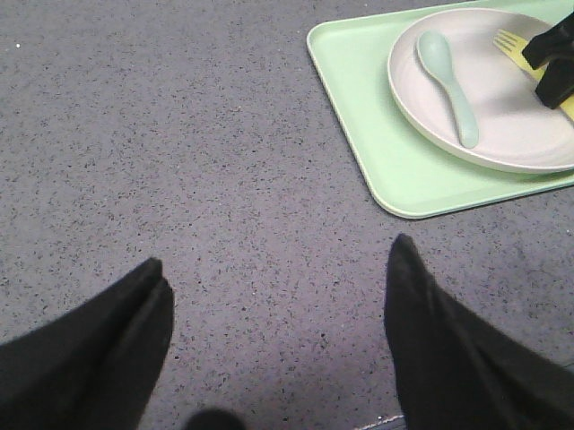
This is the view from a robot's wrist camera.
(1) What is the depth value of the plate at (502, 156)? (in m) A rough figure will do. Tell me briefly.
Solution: Looks like 0.40 meters.
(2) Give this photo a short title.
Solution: Plate and utensils on a speckled countertop
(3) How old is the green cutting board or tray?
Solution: Can't tell from the photo.
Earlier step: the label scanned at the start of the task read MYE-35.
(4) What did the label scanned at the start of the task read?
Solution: The label read MYE-35.
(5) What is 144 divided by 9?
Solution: It's 16.
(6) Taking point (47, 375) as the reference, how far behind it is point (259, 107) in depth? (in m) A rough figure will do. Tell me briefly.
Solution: About 0.38 meters further away.
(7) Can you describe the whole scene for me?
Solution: A speckled grey surface takes up most of the view, with dark gripper parts blurred along the bottom edge. Toward the top right, a pale round plate rests on a light green board or tray. A pale green utensil and a yellow one lie on the plate, and a black object reaches in from the right edge.
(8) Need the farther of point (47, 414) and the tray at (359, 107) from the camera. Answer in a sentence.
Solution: I'd go with the tray at (359, 107).
